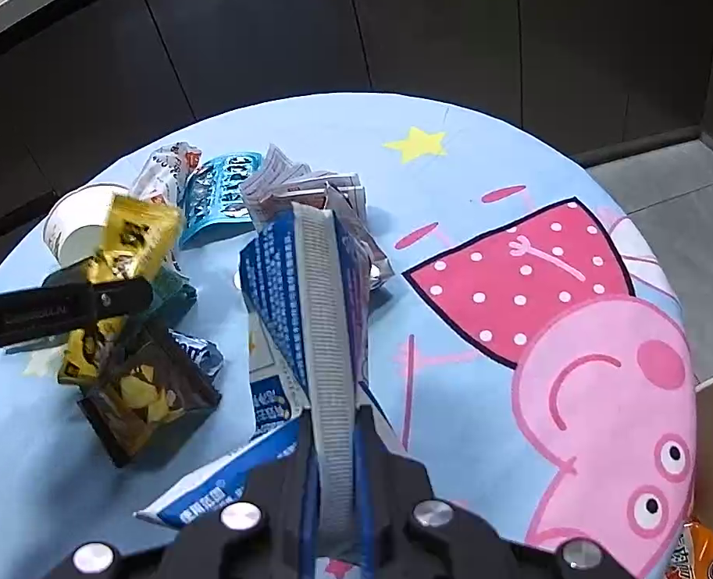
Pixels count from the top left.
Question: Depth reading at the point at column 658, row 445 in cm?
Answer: 17.7

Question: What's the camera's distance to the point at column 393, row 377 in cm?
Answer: 23.2

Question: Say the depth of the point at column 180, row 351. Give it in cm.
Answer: 22.8

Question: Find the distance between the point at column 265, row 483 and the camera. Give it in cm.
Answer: 9.3

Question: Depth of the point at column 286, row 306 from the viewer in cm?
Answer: 12.8

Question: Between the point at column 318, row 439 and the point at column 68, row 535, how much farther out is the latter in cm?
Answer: 9.0

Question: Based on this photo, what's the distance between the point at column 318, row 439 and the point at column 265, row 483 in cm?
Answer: 1.9

